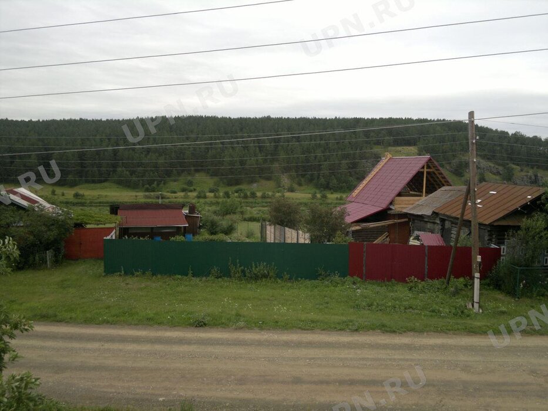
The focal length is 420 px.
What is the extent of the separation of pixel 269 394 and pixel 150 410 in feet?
7.29

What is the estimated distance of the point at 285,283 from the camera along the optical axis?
17.7 meters

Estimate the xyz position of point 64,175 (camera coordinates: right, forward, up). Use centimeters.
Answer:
(-3409, 6869, 493)

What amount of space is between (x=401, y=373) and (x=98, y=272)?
1483cm

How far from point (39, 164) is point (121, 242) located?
182 ft

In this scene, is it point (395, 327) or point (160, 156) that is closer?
point (395, 327)

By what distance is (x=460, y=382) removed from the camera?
8.73 meters

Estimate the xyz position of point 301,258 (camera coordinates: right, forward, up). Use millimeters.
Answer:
(1170, 18250, -2303)

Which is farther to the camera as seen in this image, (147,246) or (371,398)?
(147,246)

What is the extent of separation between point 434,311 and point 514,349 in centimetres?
305

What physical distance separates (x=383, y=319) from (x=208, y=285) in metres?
7.48

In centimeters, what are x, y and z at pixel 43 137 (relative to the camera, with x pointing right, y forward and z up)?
(-3983, 7288, 1184)

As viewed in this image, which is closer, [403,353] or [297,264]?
[403,353]

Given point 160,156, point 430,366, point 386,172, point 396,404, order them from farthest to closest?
point 160,156 → point 386,172 → point 430,366 → point 396,404

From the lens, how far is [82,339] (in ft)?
37.1

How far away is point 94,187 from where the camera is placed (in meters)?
66.6

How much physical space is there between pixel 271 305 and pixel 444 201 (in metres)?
15.0

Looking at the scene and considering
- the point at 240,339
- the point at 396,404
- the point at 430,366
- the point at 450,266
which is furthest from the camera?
the point at 450,266

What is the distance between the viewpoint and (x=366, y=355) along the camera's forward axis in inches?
400

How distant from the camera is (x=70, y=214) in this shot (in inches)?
845

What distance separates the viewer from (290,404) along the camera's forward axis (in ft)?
25.7

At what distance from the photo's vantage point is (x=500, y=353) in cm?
1040

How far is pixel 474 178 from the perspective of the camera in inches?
559
